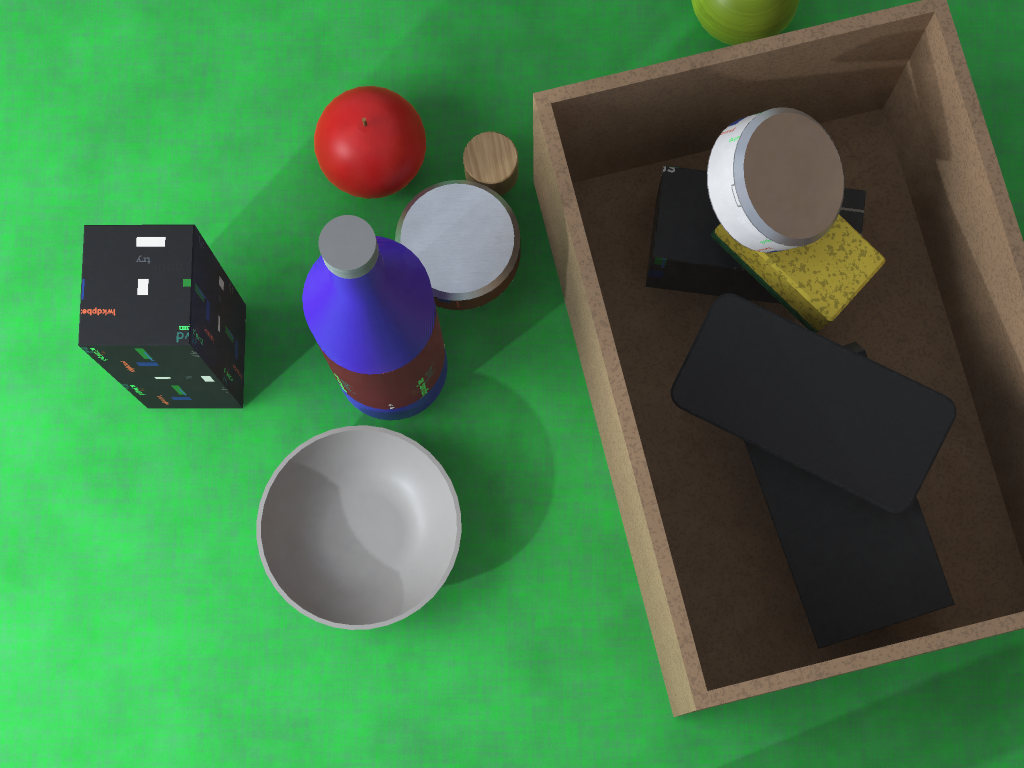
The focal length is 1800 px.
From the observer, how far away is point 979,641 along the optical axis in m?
1.188

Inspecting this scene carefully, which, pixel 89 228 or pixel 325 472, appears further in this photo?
pixel 325 472

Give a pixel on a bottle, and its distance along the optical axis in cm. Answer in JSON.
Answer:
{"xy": [375, 320], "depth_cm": 101.2}

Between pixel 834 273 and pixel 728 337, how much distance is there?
0.276 feet

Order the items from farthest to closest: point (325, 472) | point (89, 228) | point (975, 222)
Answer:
point (325, 472) → point (975, 222) → point (89, 228)

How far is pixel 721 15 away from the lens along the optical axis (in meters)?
1.224

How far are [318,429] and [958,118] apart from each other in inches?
18.33

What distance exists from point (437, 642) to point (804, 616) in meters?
0.244

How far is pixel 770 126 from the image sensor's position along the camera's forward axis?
3.533 feet

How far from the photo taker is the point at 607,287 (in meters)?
1.238

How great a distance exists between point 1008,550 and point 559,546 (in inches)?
11.78

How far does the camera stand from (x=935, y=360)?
1224 millimetres

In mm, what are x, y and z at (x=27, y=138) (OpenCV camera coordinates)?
(-342, -173, 1269)

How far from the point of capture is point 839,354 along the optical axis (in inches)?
42.86

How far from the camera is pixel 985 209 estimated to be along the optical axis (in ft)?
3.592

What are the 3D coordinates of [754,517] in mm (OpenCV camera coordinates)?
(163, 89, 1204)

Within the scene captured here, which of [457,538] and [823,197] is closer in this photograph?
[823,197]

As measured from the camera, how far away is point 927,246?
123.7 cm

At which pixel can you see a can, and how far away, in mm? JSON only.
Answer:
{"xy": [775, 180], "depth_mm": 1076}
